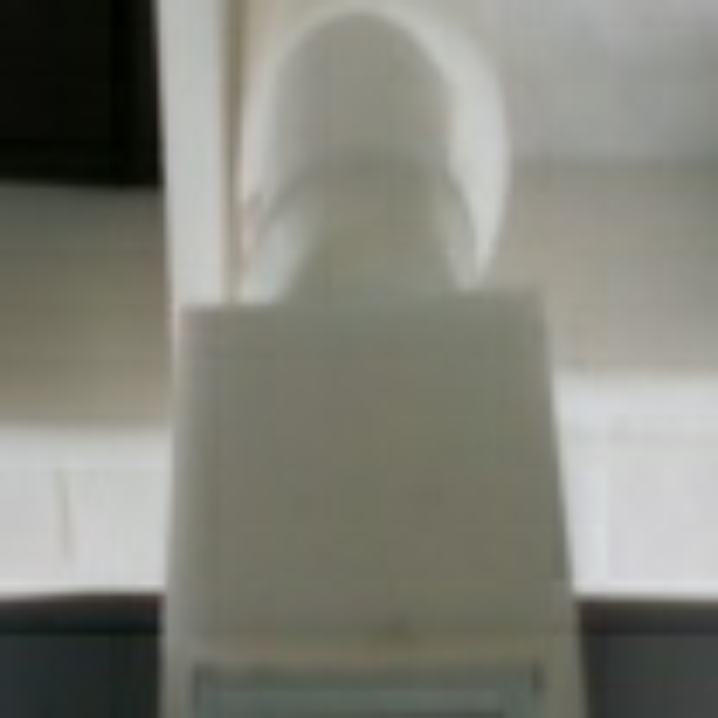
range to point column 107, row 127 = 16.4 centimeters
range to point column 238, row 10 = 13.8 centimeters
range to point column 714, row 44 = 16.0 centimeters
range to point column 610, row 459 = 15.6 centimeters
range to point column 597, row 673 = 22.4 centimeters
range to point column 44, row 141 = 16.5 centimeters
